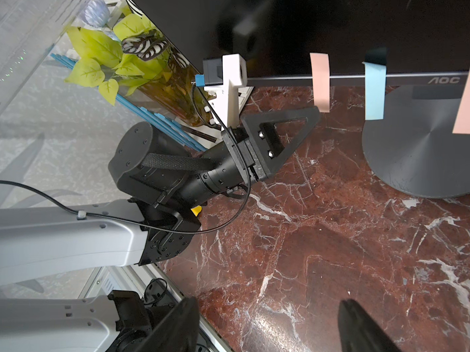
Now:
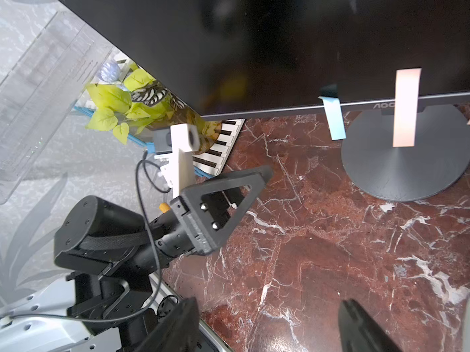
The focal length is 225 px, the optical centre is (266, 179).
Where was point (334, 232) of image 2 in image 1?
[348, 225]
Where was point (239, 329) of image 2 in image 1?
[235, 321]
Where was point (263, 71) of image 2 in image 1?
[297, 19]
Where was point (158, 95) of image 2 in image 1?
[155, 48]
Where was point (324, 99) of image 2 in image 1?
[367, 67]
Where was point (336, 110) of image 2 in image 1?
[379, 82]
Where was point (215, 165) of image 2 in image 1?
[215, 140]
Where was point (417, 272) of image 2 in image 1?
[441, 277]
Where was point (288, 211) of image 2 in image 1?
[296, 198]
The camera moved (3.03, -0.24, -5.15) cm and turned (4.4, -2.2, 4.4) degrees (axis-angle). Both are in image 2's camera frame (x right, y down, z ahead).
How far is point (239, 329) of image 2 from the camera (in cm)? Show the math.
Match in image 1: (235, 321)
Lens distortion: small, but non-square pixels can throw off triangulation
Depth ≈ 43.6 cm
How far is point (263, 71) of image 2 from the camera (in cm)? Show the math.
Match in image 1: (297, 19)
Lens distortion: small, but non-square pixels can throw off triangulation
Depth ≈ 26.3 cm
